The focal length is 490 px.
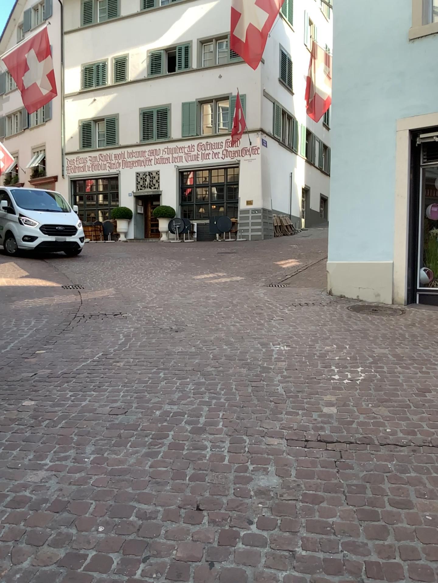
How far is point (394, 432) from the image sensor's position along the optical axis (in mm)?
2834

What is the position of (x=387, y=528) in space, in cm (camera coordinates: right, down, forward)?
(70, 99, 202)

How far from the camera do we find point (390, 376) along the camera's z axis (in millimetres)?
3795

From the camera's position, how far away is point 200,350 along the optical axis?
4.63 meters

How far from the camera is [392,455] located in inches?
102

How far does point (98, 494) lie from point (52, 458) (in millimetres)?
502

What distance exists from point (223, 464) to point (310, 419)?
29.7 inches

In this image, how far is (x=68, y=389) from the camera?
371cm

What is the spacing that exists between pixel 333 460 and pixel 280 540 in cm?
69

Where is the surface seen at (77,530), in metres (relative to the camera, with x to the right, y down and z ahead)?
(-0.61, 1.03, 2.07)

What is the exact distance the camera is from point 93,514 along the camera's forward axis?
217cm

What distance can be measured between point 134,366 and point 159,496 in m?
2.01

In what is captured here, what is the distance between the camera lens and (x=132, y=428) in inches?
119

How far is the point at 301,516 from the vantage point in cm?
211

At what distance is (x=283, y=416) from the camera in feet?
10.2

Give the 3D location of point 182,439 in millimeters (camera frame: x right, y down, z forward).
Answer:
(-220, 880, 2850)
